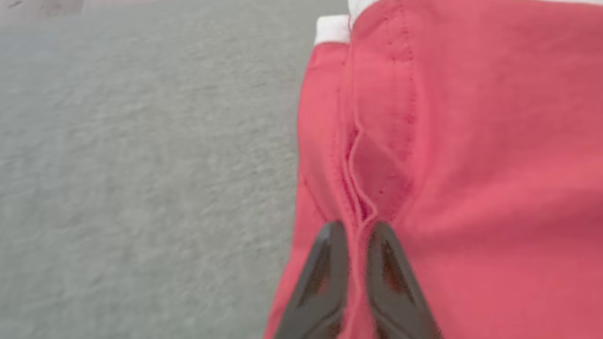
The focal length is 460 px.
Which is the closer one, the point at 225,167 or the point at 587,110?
the point at 587,110

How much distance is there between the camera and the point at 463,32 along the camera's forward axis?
0.121 m

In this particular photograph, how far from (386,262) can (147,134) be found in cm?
8.8

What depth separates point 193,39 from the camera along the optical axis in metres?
0.187

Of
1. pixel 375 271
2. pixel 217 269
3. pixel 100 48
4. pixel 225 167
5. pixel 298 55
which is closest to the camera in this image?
pixel 375 271

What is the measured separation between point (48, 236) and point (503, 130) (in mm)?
114

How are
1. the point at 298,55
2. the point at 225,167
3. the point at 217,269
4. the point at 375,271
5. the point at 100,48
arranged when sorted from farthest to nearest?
the point at 100,48 → the point at 298,55 → the point at 225,167 → the point at 217,269 → the point at 375,271

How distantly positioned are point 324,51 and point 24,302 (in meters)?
0.105

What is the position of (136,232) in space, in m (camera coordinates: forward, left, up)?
(0.116, 0.040, -0.016)

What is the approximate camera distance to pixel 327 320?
0.075 metres

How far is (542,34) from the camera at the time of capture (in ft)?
0.371

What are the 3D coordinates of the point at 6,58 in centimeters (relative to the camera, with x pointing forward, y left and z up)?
(19.2, 11.4, 4.3)

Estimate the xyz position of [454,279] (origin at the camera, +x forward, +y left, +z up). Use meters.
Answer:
(0.089, -0.031, -0.022)

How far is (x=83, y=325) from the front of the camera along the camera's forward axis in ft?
0.328

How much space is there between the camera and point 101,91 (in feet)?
0.539

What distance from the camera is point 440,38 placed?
0.124 meters

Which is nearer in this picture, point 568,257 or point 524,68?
point 568,257

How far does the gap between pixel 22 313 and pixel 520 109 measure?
0.401 feet

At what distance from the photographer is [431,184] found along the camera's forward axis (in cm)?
10.2

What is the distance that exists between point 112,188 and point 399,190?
76mm

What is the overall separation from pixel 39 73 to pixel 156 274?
112 mm

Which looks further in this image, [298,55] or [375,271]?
[298,55]

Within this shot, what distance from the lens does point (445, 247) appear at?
94mm
